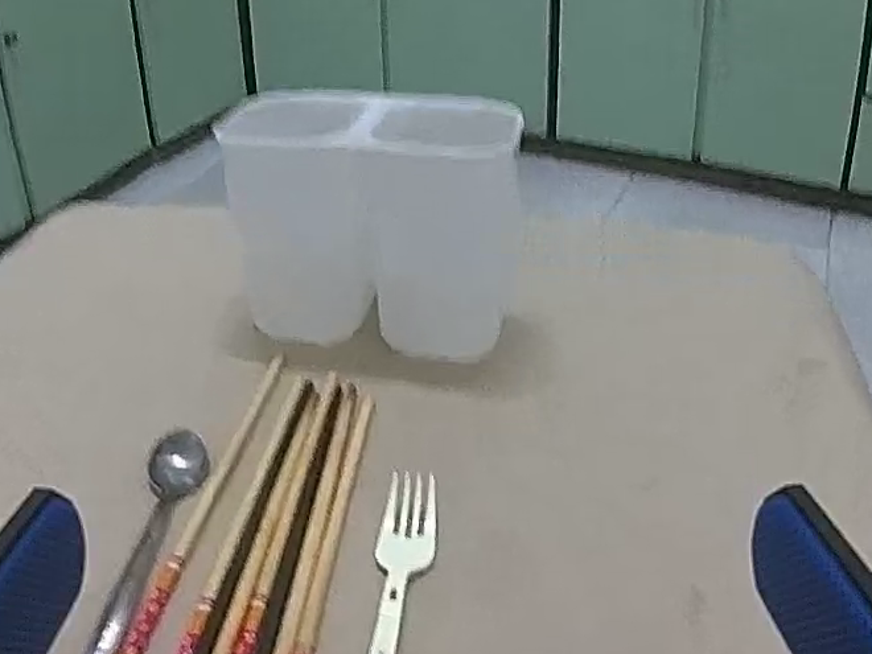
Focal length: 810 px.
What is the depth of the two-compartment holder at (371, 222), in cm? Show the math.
Real size ≈ 14.8 cm
Edge pixels: (229, 218), (518, 233)
Apparent size = √((518 - 229)² + (233 - 218)²) = 289 px
Distance = focal length × real size / apparent size = 810 × 14.8 / 289 = 41.5 cm
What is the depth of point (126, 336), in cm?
45.4
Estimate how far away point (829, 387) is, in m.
0.387
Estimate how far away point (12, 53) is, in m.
1.525
